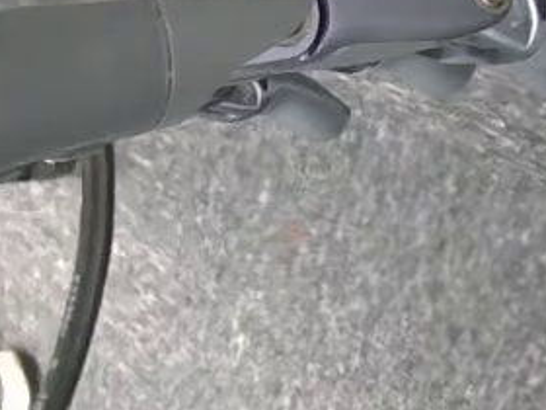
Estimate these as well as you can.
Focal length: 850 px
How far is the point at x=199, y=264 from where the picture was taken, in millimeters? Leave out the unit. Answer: 952
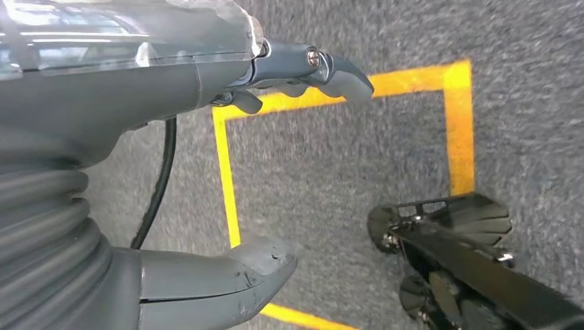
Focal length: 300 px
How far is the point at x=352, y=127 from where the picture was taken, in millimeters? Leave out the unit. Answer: 642
